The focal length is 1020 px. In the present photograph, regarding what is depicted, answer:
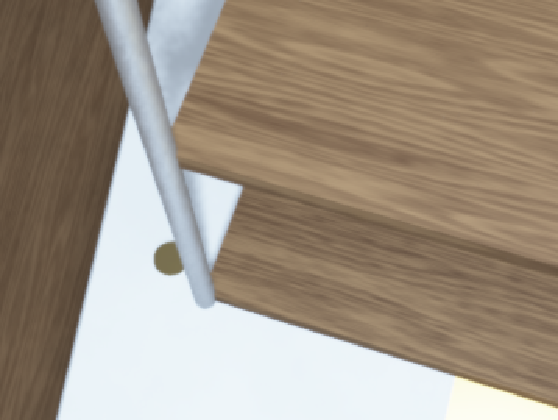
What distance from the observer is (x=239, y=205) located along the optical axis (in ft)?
1.833

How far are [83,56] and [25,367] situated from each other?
49.2 cm

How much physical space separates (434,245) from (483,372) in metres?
0.071

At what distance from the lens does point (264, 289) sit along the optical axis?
539 millimetres

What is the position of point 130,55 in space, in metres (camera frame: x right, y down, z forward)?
(-0.046, -0.048, 0.314)

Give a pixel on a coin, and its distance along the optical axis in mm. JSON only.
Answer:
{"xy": [167, 259], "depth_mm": 557}

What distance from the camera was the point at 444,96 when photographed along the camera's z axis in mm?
394

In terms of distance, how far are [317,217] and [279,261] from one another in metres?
0.032

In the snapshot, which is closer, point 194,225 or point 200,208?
point 194,225

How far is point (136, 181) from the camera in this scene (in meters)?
0.578

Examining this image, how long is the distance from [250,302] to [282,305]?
17mm

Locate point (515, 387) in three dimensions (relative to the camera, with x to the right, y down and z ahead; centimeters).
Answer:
(11.7, 8.8, 51.5)

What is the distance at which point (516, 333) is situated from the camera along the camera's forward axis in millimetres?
526

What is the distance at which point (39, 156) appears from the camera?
4.982 feet

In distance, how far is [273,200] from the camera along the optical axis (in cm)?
55.9

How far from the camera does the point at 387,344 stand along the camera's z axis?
20.70 inches
